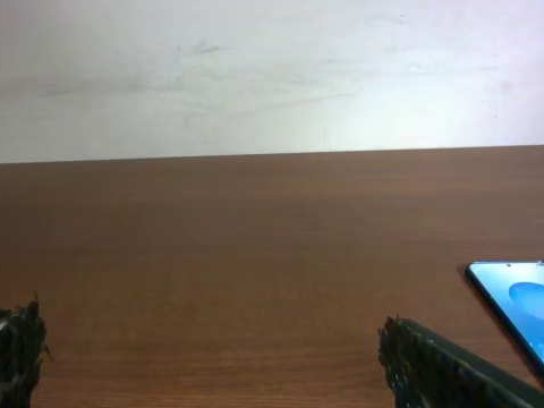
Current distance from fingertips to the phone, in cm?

35

